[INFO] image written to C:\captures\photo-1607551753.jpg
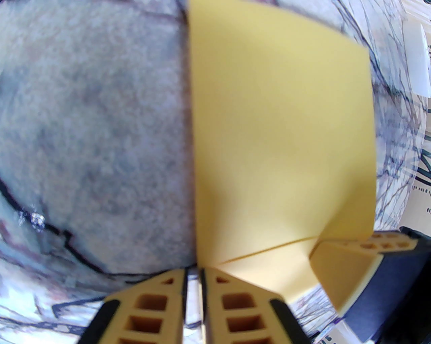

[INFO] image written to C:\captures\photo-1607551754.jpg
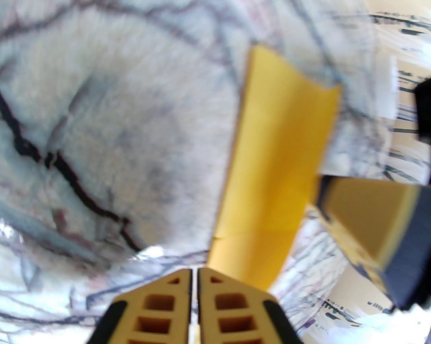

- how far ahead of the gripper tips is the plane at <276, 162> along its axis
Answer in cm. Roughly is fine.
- Around 5 cm
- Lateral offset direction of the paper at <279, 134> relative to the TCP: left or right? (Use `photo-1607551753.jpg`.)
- Right
